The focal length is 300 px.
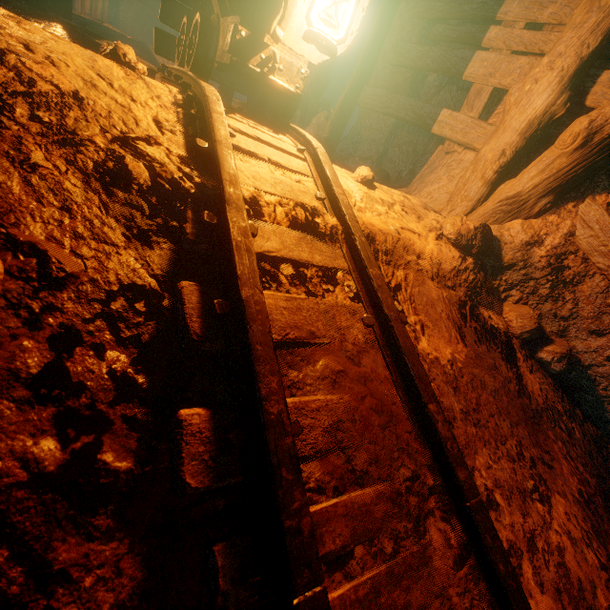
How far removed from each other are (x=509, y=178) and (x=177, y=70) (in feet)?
9.87

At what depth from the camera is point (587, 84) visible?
2.35 metres

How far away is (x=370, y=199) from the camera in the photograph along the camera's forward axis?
7.52 ft

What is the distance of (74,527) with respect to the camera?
2.12 feet

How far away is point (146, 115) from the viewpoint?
1.37 m

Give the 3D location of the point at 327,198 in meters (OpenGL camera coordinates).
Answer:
(0.14, 0.65, -1.86)

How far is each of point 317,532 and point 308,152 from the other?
82.6 inches

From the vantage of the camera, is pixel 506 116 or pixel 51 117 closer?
pixel 51 117

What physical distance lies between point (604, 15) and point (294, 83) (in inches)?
87.0

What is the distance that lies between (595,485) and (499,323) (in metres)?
1.15

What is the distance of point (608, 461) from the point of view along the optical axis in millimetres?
2262

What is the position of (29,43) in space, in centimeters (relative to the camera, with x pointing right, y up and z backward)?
(-108, 102, -119)

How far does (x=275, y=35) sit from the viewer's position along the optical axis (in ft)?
5.89

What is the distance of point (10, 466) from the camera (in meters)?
0.63

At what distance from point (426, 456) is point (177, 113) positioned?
1928 mm

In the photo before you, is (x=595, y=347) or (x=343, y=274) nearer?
(x=343, y=274)

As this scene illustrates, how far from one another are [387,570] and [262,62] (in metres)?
2.53

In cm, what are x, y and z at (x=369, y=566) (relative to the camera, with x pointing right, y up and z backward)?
(18, -73, -85)

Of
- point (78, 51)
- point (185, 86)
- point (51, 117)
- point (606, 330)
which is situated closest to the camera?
point (51, 117)

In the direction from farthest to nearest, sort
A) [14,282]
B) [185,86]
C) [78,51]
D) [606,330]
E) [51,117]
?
[606,330]
[185,86]
[78,51]
[51,117]
[14,282]

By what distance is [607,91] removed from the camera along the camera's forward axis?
2.25 m

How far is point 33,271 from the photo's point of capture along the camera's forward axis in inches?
32.0

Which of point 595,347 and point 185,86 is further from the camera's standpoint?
point 595,347
